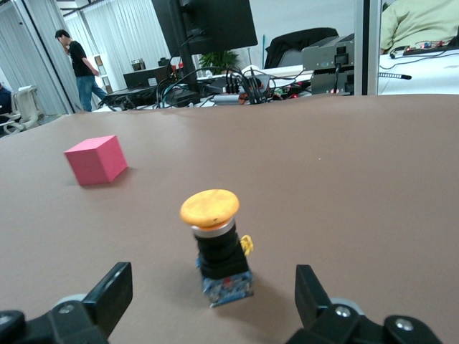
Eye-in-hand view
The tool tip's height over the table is 42 millimeters.
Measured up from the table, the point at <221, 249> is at 48 millimeters.
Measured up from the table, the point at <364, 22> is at 147 millimeters.
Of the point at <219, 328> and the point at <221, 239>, the point at <221, 239> is higher.
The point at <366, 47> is 106 millimeters above the table.
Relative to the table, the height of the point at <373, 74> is 58 millimeters.
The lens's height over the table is 166 millimeters.
